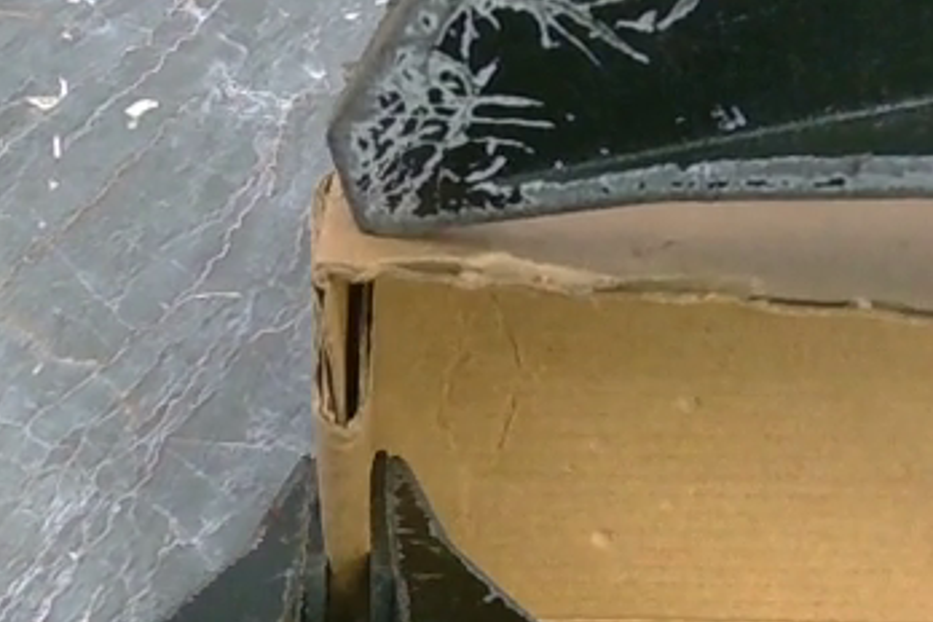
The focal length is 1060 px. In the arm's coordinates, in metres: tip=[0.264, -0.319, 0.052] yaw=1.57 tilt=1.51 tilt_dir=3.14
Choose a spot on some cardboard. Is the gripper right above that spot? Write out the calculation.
Cardboard: pixel (757, 473)
Going straight down, the gripper lands at: (354, 491)
Error right in the image ≈ 0.070 m
Error up in the image ≈ 0.018 m
Image right, in the arm's axes = (cos(yaw), sin(yaw)) = (cos(1.57), sin(1.57)) = (0.001, 1.000)
Image up, in the arm's axes = (-sin(yaw), cos(yaw)) = (-1.000, 0.001)
Move = error right × image right + error up × image up = 0.070 × (0.001, 1.000) + 0.018 × (-1.000, 0.001) = (-0.018, 0.070) m
New position = tip + move = (0.264, -0.319) + (-0.018, 0.070) = (0.246, -0.249) m
Distance to move = √((-0.018)² + 0.070²) = 0.072 m
Lined up (within 0.02 m)? 0.072 ≥ 0.02, so no
